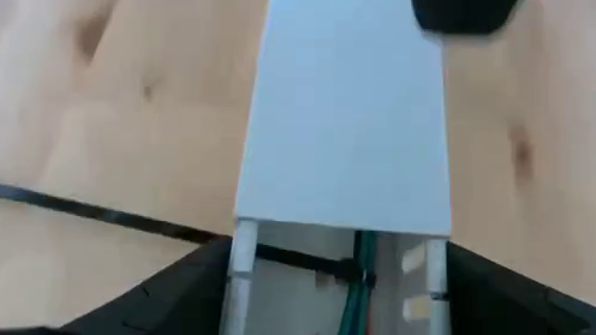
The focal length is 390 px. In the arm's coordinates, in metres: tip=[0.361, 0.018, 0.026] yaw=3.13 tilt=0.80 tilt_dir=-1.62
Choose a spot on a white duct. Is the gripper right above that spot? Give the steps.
White duct: pixel (347, 127)
Spot straight below the gripper: (334, 258)
Gap right in the picture ~ 0.002 m
Gap up in the picture ~ 0.028 m
Picture right, in the arm's axes = (cos(yaw), sin(yaw)) = (cos(3.13), sin(3.13)) = (-1.000, 0.012)
Picture up, in the arm's axes = (-sin(yaw), cos(yaw)) = (-0.012, -1.000)
Move = gap right * picture right + gap up * picture up = 0.002 * (-1.000, 0.012) + 0.028 * (-0.012, -1.000) = (-0.002, -0.028) m
Target = tip + move = (0.361, 0.018) + (-0.002, -0.028) = (0.359, -0.010) m
Length of the move = sqrt((-0.002)**2 + (-0.028)**2) = 0.028 m
Lined up (within 0.02 m)? 0.028 >= 0.02, so no
